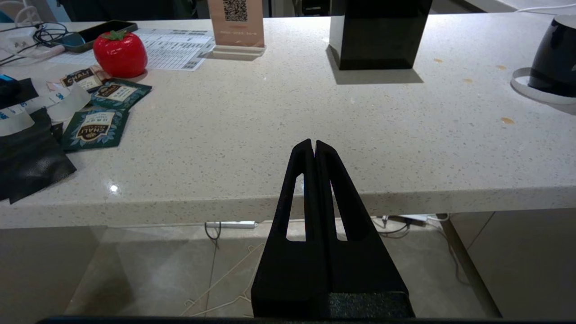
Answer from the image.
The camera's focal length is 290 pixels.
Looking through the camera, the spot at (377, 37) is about 49.4 centimeters away.
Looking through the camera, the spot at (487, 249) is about 100.8 centimeters away.
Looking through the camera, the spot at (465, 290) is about 110.7 centimeters away.
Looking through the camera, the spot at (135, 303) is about 110.5 centimeters away.
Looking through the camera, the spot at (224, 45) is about 61.2 centimeters away.
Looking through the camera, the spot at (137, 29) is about 71.0 centimeters away.
